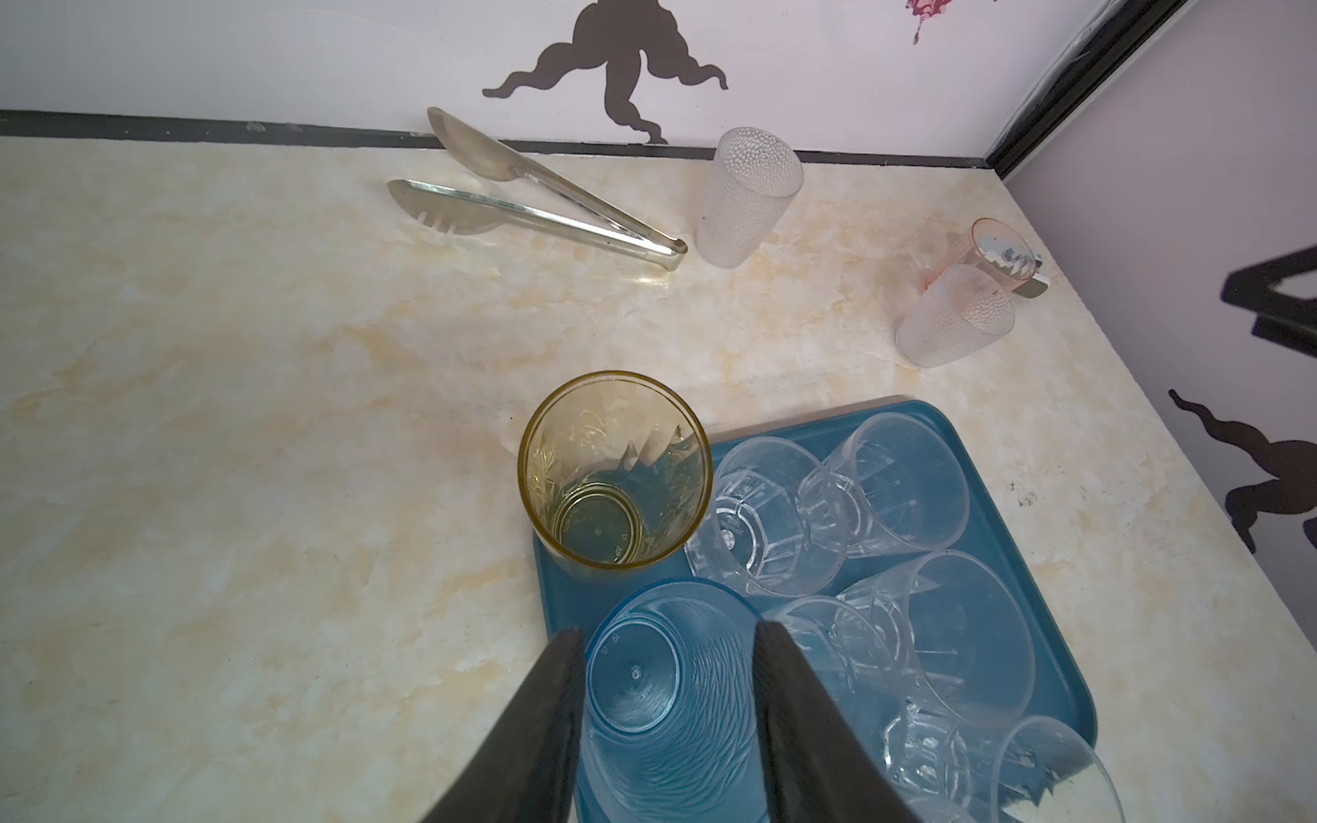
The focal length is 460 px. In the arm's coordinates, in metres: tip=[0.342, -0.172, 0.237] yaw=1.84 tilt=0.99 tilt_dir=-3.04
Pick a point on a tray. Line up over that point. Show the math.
Tray: pixel (578, 604)
Going straight down, the gripper lands at: (576, 661)
Offset right in the picture ≈ -0.002 m
Offset up in the picture ≈ 0.030 m
Picture right, in the arm's axes = (cos(yaw), sin(yaw)) = (cos(1.84), sin(1.84)) = (-0.266, 0.964)
Picture up, in the arm's axes = (-sin(yaw), cos(yaw)) = (-0.964, -0.266)
Move = offset right × picture right + offset up × picture up = -0.002 × (-0.266, 0.964) + 0.030 × (-0.964, -0.266) = (-0.028, -0.010) m
Goal = tip + move = (0.342, -0.172) + (-0.028, -0.010) = (0.314, -0.182) m
Distance to move = √((-0.028)² + (-0.010)²) = 0.030 m
Lined up before the move (within 0.02 m)? 0.030 ≥ 0.02, so no
